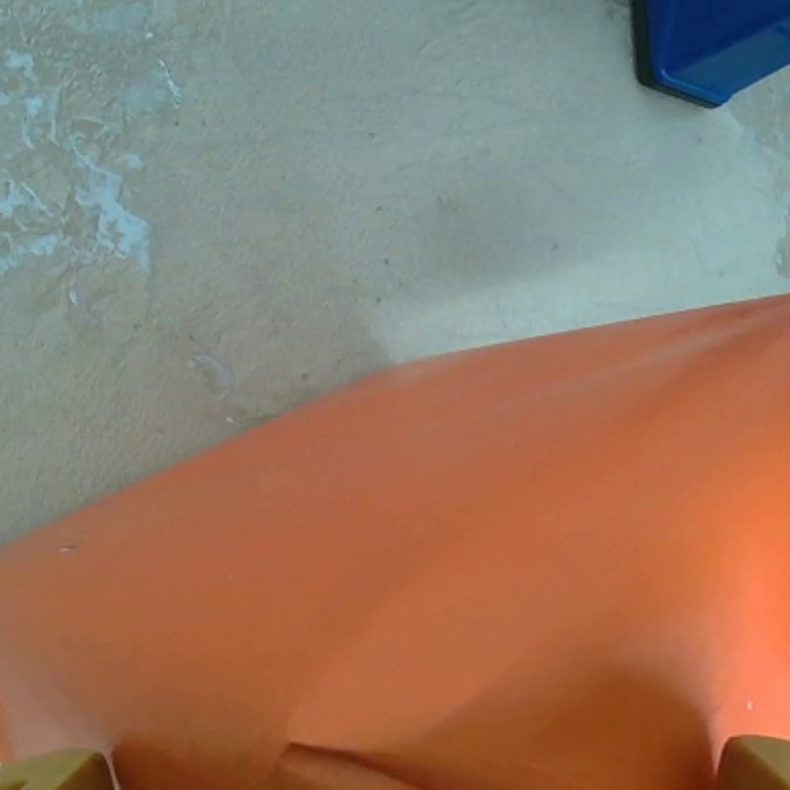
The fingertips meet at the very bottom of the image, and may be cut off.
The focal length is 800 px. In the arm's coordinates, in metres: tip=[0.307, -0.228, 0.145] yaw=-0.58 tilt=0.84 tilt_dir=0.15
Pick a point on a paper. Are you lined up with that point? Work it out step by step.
Paper: at (471, 615)
Spot straight below the gripper: (408, 777)
Error right in the picture ≈ -0.006 m, after correcting for the viewing angle (in raw pixels, the point is right of the landing spot)
Error up in the picture ≈ 0.021 m
Picture right, in the arm's axes = (cos(yaw), sin(yaw)) = (cos(-0.58), sin(-0.58)) = (0.836, -0.548)
Picture up, in the arm's axes = (-sin(yaw), cos(yaw)) = (0.548, 0.836)
Move = error right · picture right + error up · picture up = -0.006 · (0.836, -0.548) + 0.021 · (0.548, 0.836) = (0.006, 0.021) m
Target = tip + move = (0.307, -0.228) + (0.006, 0.021) = (0.313, -0.207) m
Length of the move = √(0.006² + 0.021²) = 0.022 m
Lined up (within 0.02 m)? 0.022 ≥ 0.02, so no
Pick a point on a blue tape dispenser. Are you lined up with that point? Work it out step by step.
Blue tape dispenser: at (737, 41)
Spot straight below the gripper: (408, 777)
Error right in the picture ≈ 0.235 m
Error up in the picture ≈ 0.227 m
Picture right, in the arm's axes = (cos(yaw), sin(yaw)) = (cos(-0.58), sin(-0.58)) = (0.836, -0.548)
Picture up, in the arm's axes = (-sin(yaw), cos(yaw)) = (0.548, 0.836)
Move = error right · picture right + error up · picture up = 0.235 · (0.836, -0.548) + 0.227 · (0.548, 0.836) = (0.321, 0.061) m
Target = tip + move = (0.307, -0.228) + (0.321, 0.061) = (0.628, -0.167) m
Length of the move = √(0.321² + 0.061²) = 0.327 m
Lined up (within 0.02 m)? 0.327 ≥ 0.02, so no
